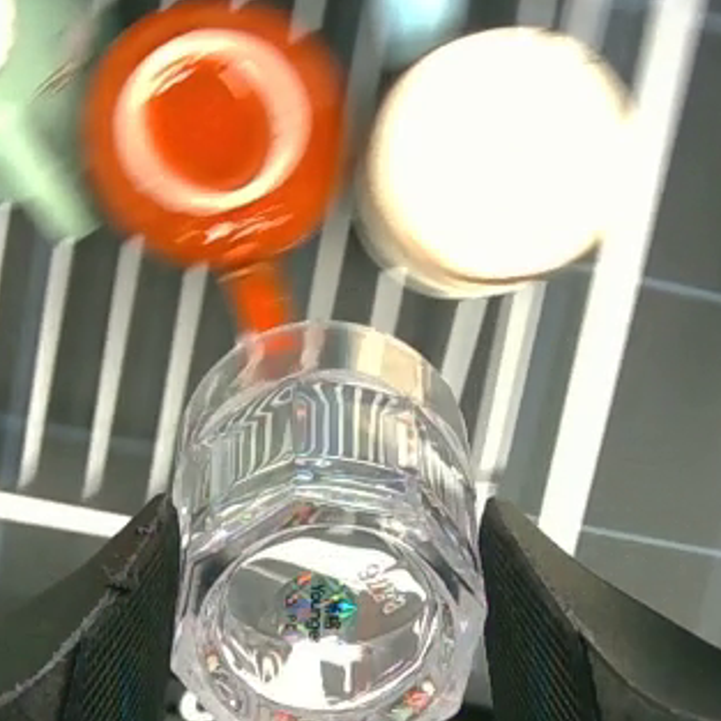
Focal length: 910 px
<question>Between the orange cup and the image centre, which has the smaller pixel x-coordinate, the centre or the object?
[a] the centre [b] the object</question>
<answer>[b] the object</answer>
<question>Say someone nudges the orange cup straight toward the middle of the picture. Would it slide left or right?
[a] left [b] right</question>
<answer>[b] right</answer>
